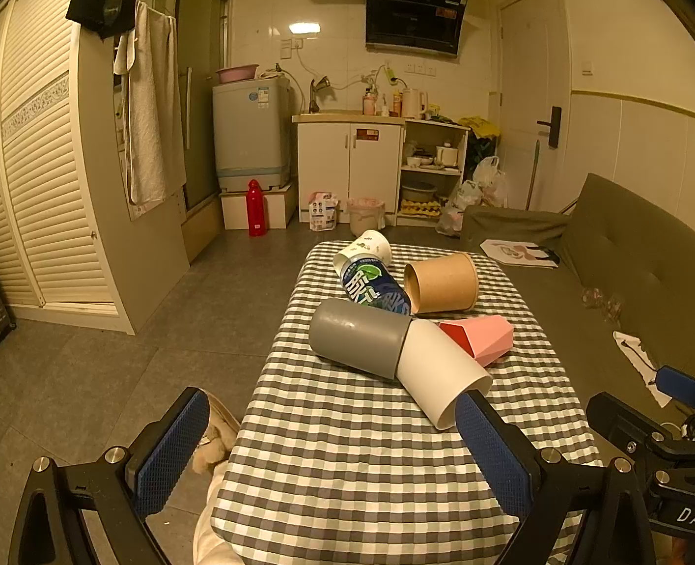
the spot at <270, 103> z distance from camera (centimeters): 164.2
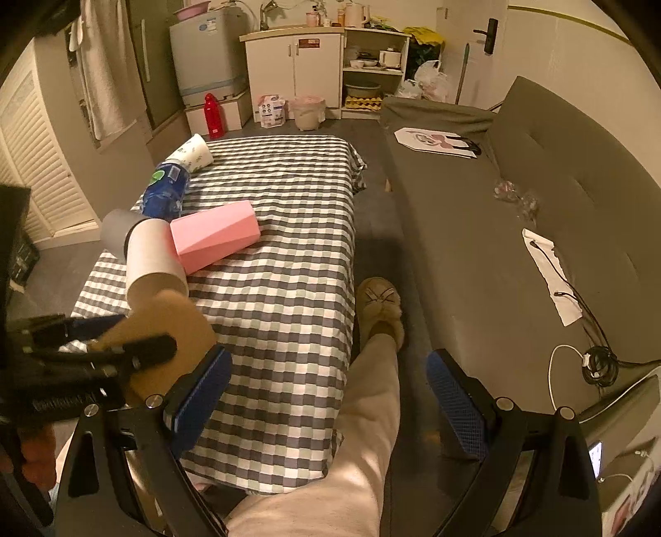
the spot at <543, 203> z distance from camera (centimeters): 59.5
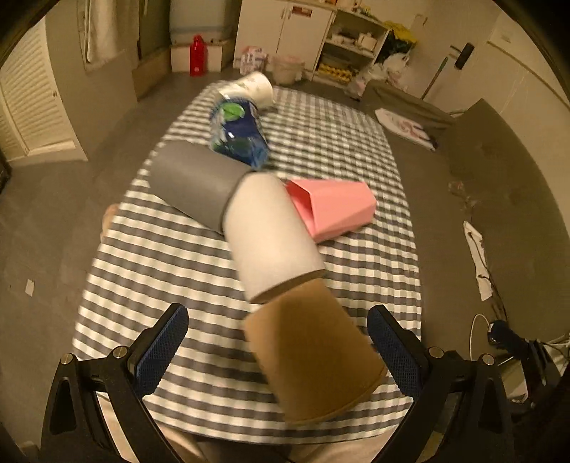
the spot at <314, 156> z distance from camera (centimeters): 30.7
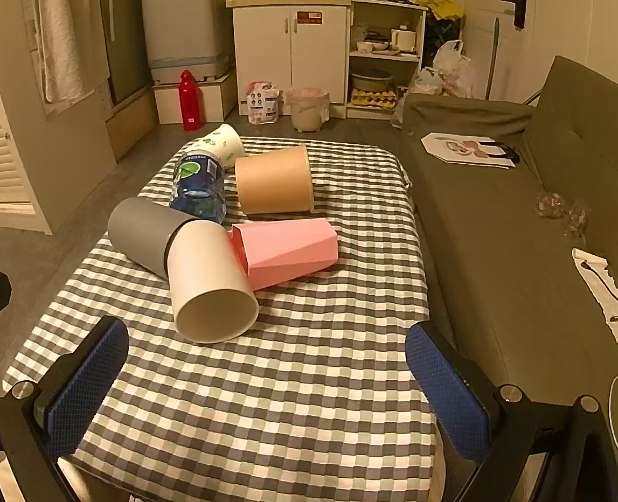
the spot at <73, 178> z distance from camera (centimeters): 119.3
